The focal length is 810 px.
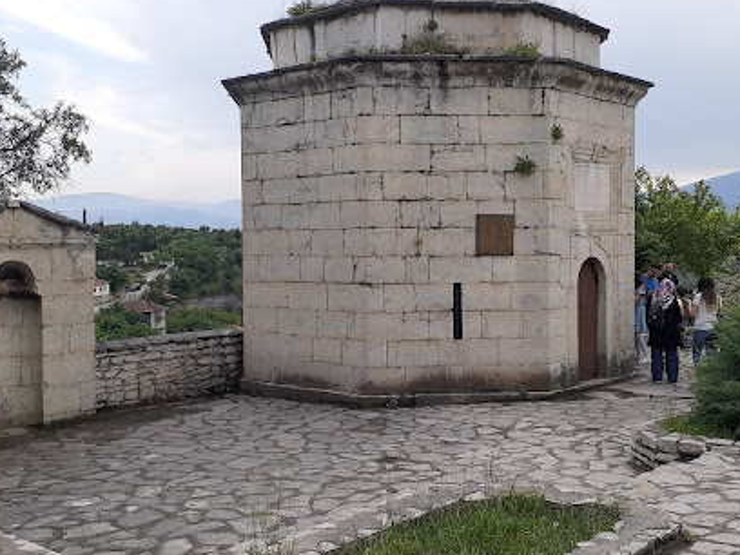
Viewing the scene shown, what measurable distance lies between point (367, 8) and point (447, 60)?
129cm

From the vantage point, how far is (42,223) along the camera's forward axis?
936cm

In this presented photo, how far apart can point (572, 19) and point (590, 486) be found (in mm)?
6895

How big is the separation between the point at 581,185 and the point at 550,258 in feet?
4.09

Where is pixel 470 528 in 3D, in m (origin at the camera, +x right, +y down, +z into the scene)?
(0.64, 1.60, 5.18)

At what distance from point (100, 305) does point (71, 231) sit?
32.7 ft

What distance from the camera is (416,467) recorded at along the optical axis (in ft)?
24.2

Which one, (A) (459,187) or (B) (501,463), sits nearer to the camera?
(B) (501,463)

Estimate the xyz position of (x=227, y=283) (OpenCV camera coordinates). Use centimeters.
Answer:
(-401, 17, 2298)

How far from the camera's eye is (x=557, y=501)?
5.72 meters

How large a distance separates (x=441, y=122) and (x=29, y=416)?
6.01 meters

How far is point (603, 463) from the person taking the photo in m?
7.32

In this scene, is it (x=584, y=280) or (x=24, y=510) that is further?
(x=584, y=280)

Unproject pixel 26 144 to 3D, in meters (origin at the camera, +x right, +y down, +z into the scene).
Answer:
(-8.65, -3.36, 20.55)

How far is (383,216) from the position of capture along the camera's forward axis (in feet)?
32.7

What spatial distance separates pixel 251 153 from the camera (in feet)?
36.6

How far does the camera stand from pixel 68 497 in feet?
21.8

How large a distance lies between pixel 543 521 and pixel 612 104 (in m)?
7.49

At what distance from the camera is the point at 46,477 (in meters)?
7.30

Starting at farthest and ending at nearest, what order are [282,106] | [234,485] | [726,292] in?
[726,292] → [282,106] → [234,485]

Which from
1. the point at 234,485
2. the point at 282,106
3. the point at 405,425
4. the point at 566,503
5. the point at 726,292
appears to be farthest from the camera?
the point at 726,292

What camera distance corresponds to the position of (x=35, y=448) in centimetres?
844

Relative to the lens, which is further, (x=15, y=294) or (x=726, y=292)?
(x=726, y=292)
